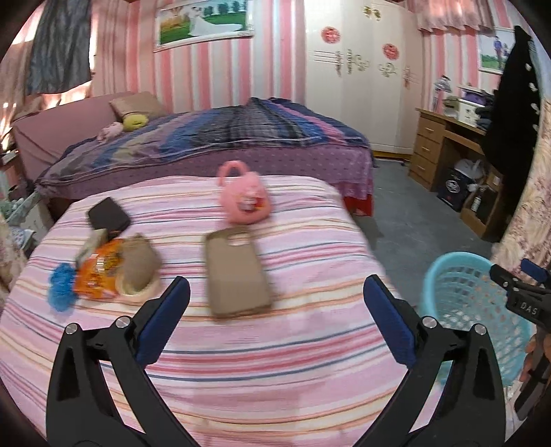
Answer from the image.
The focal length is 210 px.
nearer item, the point at column 360, row 255 vs the point at column 221, row 153: point at column 360, row 255
measured distance the point at column 291, row 271 to the point at column 413, row 103 (m): 2.8
the point at column 360, row 255 → the point at column 221, row 153 length (m): 0.7
nearest to cam (the point at column 291, row 271|the point at column 413, row 103): point at column 291, row 271
estimated 3D distance, the point at column 261, row 100 to the point at column 139, row 116 (m): 1.4
closer: the point at column 139, row 116 or the point at column 176, row 101: point at column 139, row 116
the point at column 261, row 100 camera distance (m): 2.3
